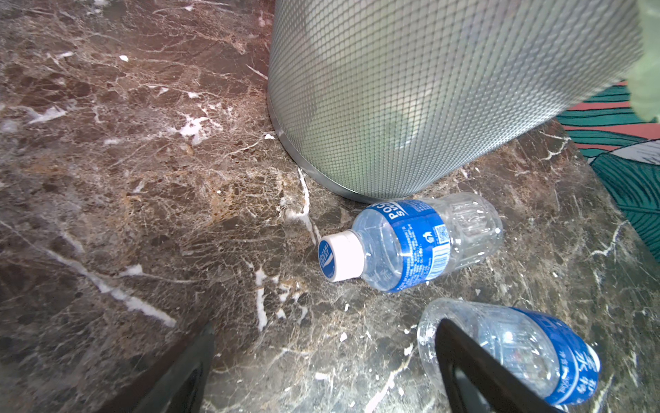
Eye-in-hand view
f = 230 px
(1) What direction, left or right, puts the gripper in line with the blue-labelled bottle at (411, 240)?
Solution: right
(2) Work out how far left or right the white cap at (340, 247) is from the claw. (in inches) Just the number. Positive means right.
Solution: 0.5
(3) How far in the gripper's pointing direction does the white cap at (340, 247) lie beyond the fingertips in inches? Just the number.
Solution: 2.5
